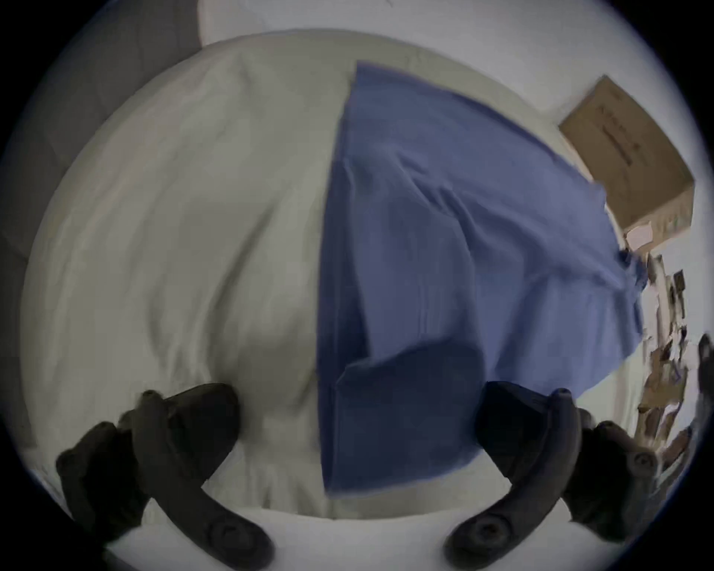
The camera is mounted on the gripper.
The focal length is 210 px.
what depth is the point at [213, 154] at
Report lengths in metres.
0.081 metres
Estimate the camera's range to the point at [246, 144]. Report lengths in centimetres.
8.3 centimetres
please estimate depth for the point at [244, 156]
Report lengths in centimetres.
8.1 centimetres
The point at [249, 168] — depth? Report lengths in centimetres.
8.1 centimetres
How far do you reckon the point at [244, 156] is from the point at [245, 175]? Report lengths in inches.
0.5 inches
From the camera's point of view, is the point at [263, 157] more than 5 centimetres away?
yep
